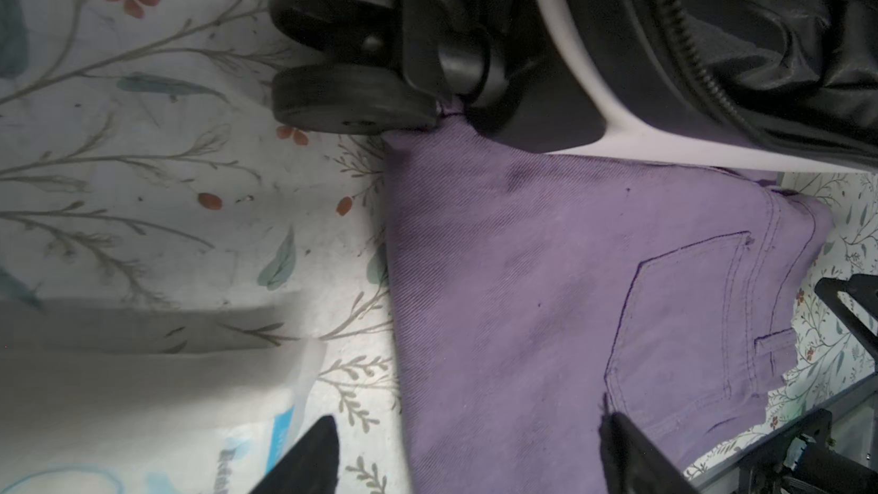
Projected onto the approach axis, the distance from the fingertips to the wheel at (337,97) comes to 5.2 centimetres.
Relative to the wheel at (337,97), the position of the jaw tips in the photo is lower.
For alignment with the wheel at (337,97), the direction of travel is left.
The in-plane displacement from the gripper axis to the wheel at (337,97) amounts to 3.8 centimetres left and 7.3 centimetres up.
